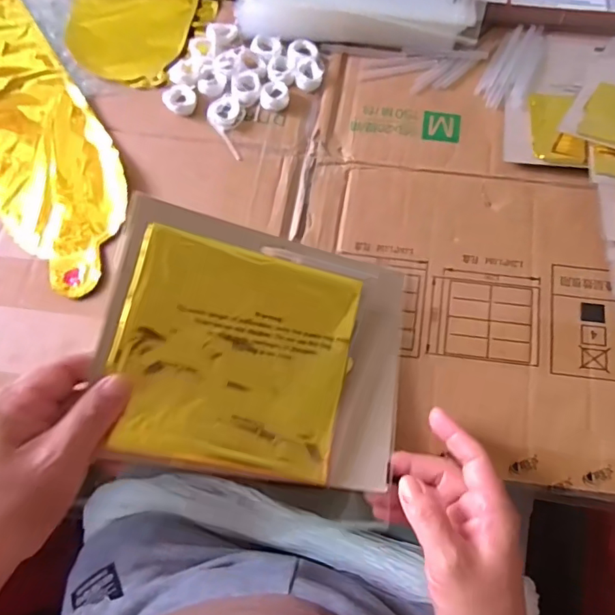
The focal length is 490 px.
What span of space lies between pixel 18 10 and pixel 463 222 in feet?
1.64

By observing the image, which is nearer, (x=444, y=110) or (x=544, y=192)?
(x=544, y=192)

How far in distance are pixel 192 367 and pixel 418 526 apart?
169 mm

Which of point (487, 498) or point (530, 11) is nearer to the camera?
point (487, 498)

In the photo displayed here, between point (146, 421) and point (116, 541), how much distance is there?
26.8 centimetres

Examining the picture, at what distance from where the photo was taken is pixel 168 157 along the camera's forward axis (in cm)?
44.7

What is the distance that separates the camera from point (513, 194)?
1.306ft

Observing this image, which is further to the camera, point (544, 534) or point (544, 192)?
point (544, 534)

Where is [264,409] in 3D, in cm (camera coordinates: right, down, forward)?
(-2.6, 6.7, 32.4)

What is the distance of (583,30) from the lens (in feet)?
1.49

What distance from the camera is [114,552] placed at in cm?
49.1

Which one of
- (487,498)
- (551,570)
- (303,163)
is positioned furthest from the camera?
(551,570)

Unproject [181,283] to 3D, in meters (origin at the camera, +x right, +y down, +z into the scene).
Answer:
(-0.078, -0.014, 0.329)

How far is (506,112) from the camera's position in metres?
0.43

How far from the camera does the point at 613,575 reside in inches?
21.98

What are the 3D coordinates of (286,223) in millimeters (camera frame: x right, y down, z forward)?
(-15, -69, 419)

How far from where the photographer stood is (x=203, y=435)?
315mm

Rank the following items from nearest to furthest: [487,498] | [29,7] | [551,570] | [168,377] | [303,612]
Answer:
[487,498] → [168,377] → [303,612] → [29,7] → [551,570]

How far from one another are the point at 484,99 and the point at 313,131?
0.523 feet

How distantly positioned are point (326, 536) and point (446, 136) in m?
0.41

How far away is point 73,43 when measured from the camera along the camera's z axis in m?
0.51

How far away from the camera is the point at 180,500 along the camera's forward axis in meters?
0.54

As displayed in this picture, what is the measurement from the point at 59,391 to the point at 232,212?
19.0 centimetres
